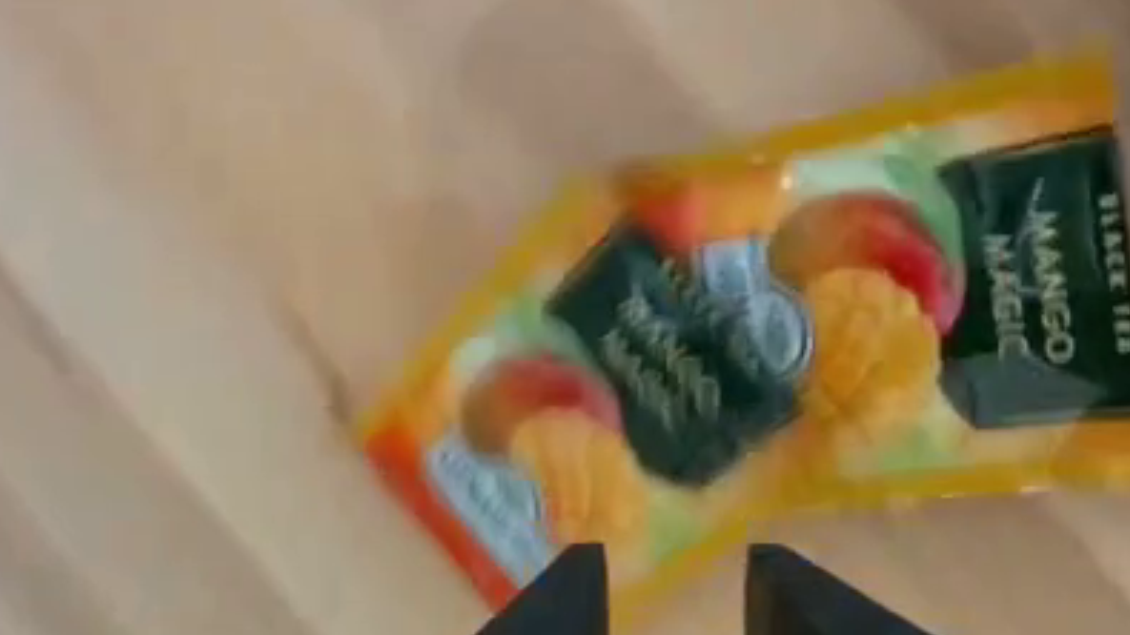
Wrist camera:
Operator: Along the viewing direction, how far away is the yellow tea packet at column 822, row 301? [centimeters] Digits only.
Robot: 15.1
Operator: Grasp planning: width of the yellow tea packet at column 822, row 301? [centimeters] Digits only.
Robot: 6.0
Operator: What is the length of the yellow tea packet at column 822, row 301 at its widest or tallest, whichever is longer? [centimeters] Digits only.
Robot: 13.5
